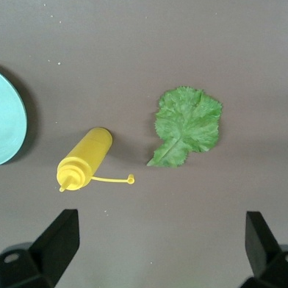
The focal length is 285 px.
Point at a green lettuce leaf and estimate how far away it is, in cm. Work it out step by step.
Location: (186, 123)
Edges: (180, 164), (193, 88)
Apparent size = √((193 − 180)² + (164 − 88)²) = 77 px
Real size ≈ 14.2 cm
Distance = focal length × real size ÷ apparent size = 285 × 14.2 ÷ 77 = 52.6 cm
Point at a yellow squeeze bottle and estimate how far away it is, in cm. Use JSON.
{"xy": [85, 156], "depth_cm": 40.2}
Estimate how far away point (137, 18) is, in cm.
46.4
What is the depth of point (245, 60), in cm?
47.9
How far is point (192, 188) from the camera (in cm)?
54.7
